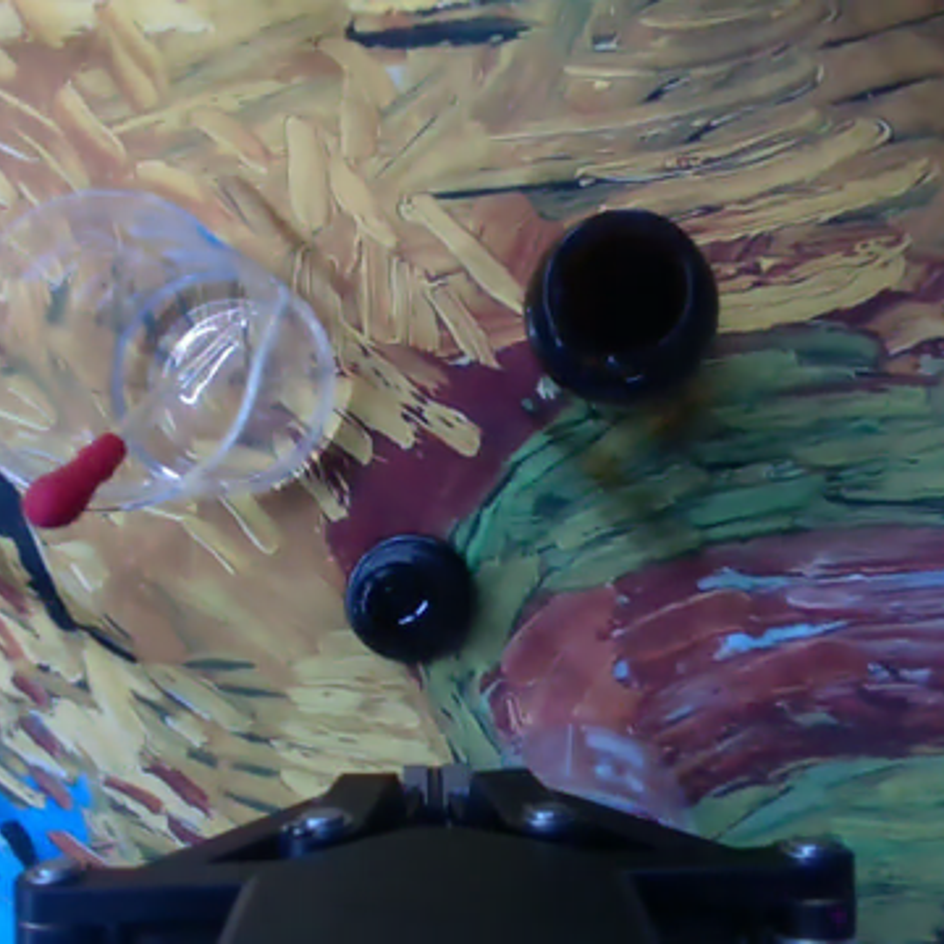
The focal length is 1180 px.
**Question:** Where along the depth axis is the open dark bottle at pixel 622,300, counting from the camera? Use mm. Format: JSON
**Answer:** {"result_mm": 307}

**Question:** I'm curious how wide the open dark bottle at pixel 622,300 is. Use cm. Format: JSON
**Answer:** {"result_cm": 4.9}

